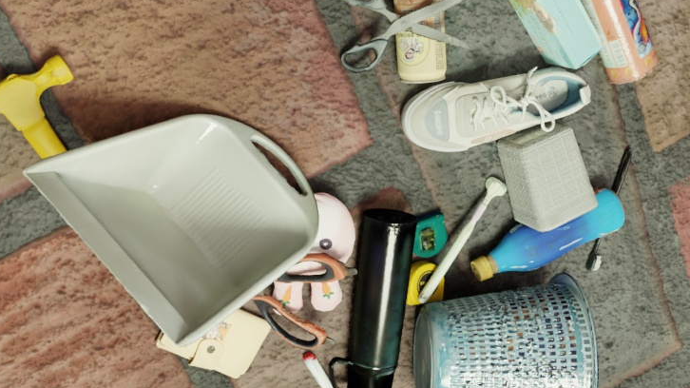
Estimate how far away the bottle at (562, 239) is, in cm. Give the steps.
Edges: (471, 269), (622, 205)
Actual size across the view ≈ 21.9 cm
Size in pixels = sqrt((622 - 471)^2 + (269 - 205)^2) = 164 px
Focal length ≈ 870 px
Distance = focal length * actual size / size in pixels = 870 * 21.9 / 164 = 116.2 cm
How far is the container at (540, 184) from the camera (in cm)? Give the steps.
Edges: (528, 129), (561, 225)
Actual size across the view ≈ 13.1 cm
Size in pixels = sqrt((561 - 528)^2 + (225 - 129)^2) = 102 px
Distance = focal length * actual size / size in pixels = 870 * 13.1 / 102 = 111.7 cm
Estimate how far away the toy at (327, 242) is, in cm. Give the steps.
Edges: (341, 201), (291, 311)
Actual size across the view ≈ 14.5 cm
Size in pixels = sqrt((341 - 291)^2 + (311 - 201)^2) = 121 px
Distance = focal length * actual size / size in pixels = 870 * 14.5 / 121 = 104.3 cm
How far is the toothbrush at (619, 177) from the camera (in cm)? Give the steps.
Edges: (627, 145), (591, 271)
Actual size across the view ≈ 18.4 cm
Size in pixels = sqrt((627 - 591)^2 + (271 - 145)^2) = 131 px
Distance = focal length * actual size / size in pixels = 870 * 18.4 / 131 = 122.2 cm
